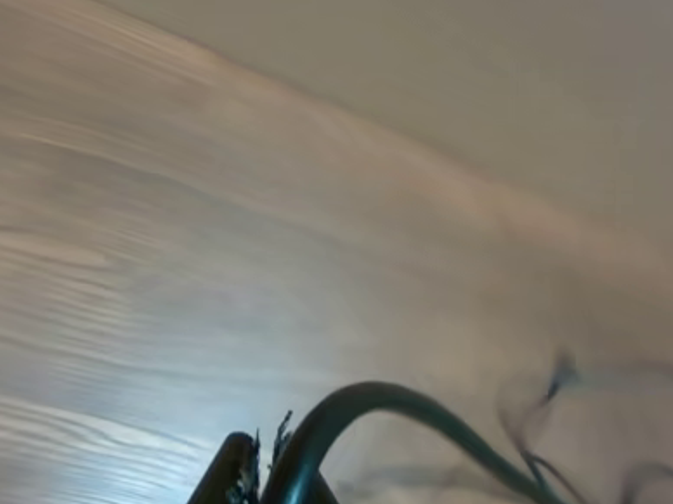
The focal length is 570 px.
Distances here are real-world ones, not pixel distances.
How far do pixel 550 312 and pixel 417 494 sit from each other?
267mm

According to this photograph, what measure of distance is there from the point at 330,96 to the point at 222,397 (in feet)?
1.130

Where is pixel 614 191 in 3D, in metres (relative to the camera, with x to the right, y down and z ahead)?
(0.329, -0.072, 0.712)

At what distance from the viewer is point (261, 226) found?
50.5 centimetres

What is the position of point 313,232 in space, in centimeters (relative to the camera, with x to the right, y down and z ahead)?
(-2.3, -1.8, 52.9)

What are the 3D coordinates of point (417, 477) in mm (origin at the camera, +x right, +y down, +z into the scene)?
(66, 188, 475)

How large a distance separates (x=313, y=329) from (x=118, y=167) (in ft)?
0.711

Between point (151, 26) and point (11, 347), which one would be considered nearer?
point (11, 347)

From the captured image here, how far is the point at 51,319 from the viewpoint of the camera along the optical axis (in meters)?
0.387

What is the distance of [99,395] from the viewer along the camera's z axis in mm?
383

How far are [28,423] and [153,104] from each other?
11.62 inches

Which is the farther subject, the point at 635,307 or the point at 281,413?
the point at 635,307

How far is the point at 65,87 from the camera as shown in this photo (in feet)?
1.540

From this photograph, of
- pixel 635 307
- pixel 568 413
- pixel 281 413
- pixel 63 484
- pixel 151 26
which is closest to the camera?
pixel 63 484

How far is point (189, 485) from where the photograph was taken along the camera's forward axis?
0.387 metres

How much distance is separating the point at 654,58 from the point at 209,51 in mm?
418

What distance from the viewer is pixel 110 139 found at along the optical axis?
0.470 meters

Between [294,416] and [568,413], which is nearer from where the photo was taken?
[294,416]

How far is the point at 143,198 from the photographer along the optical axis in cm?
46.2

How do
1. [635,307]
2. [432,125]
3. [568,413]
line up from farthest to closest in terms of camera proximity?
[635,307]
[432,125]
[568,413]

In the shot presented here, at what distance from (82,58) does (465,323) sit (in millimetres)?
440

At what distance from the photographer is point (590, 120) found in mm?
618

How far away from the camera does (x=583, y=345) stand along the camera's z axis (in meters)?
0.636
